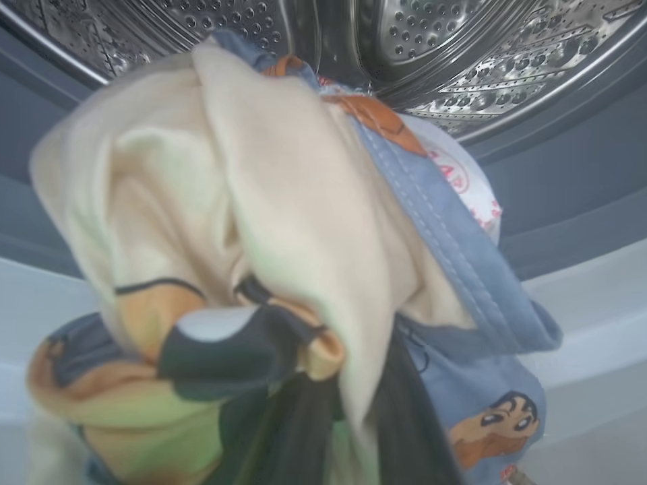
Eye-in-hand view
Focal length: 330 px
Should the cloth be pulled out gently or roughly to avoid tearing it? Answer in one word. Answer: Gently
Where along the depth axis is point (520, 169), counting from the camera? Answer: 13.4 centimeters from the camera.
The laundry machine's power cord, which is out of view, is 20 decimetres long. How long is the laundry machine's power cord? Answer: 20 decimetres
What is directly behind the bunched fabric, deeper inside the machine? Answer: A perforated metal drum
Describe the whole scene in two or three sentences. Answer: A dark gripper is at the opening of a front-loading laundry machine, holding a bunch of cream, blue and green fabric with cartoon prints. A shiny metal drum with many small holes is visible behind it, with a grey ring around the opening. A bit of white fabric with red or pink marks also shows behind the bundle.
